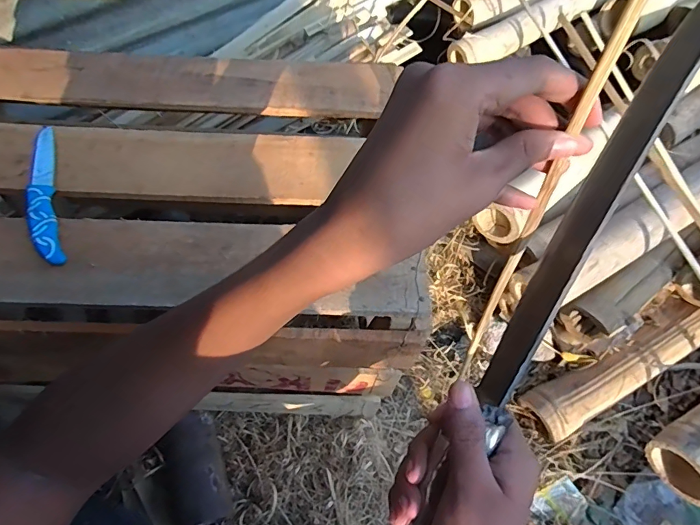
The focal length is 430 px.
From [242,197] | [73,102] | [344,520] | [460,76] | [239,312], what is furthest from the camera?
[344,520]

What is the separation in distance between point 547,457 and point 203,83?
0.71 meters

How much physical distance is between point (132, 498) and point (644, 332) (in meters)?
0.83

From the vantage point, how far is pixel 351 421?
25.44 inches

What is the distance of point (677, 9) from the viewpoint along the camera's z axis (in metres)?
0.72

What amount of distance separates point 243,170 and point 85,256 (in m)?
0.16

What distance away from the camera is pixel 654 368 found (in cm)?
68.6

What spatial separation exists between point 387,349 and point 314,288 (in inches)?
7.74

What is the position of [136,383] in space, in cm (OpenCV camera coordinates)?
(-11.9, 6.7, 23.6)

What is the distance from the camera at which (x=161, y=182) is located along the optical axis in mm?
424

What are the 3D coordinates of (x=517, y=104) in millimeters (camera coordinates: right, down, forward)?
(81, -77, 211)

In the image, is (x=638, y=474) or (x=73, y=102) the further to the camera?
(x=638, y=474)

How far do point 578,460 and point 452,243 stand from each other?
1.289 feet

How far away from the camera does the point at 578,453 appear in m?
0.68

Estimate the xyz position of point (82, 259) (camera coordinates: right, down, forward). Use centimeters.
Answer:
(-23.0, -0.3, 36.5)

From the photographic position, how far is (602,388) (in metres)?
0.67

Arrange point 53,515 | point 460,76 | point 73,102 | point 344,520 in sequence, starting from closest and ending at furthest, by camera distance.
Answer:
point 460,76 → point 53,515 → point 73,102 → point 344,520

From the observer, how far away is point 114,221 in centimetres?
38.6

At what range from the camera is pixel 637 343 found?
2.309 ft

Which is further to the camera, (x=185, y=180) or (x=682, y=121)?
(x=682, y=121)

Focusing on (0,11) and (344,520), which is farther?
(0,11)

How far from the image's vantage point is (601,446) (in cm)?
68.5

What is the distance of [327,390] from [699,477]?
412mm
